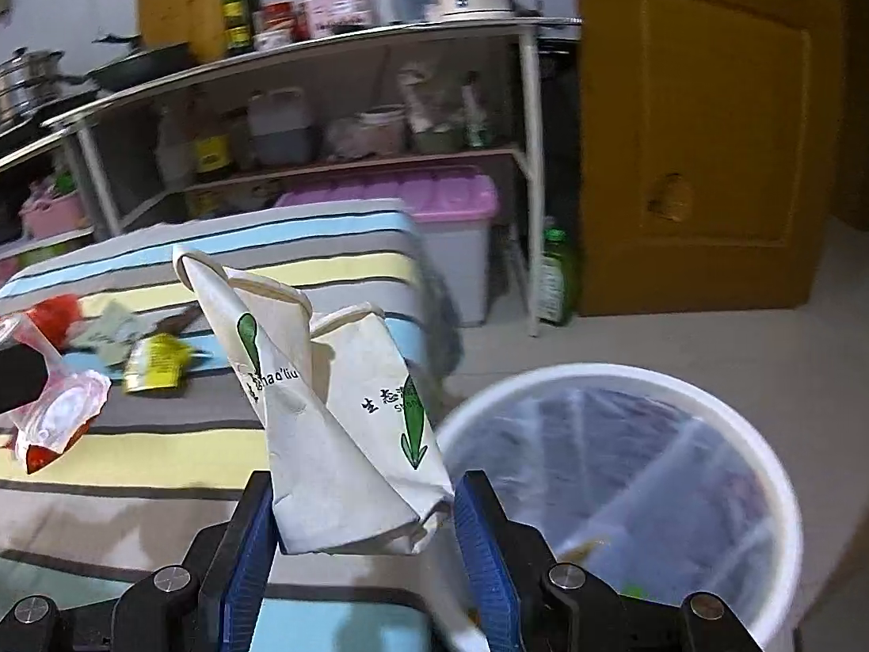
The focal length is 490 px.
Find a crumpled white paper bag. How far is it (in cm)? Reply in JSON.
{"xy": [343, 402], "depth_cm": 11.0}
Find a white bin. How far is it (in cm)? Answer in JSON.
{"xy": [755, 465], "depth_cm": 23.2}
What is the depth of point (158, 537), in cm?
21.4
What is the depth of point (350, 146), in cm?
116.1
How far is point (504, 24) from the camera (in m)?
0.692
